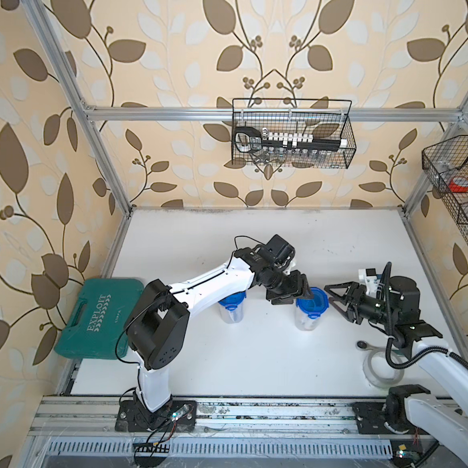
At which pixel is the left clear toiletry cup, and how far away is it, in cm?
(231, 316), 87.6 cm
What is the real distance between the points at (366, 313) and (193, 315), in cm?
44.4
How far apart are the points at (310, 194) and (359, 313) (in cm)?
59.8
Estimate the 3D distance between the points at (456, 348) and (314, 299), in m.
0.46
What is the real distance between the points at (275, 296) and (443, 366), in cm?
37.5
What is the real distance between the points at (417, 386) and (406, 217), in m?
0.76
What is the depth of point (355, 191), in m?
1.19
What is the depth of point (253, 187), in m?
1.18
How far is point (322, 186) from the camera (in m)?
1.17
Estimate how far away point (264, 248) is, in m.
0.69
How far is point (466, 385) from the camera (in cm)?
47.6
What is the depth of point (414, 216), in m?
1.24
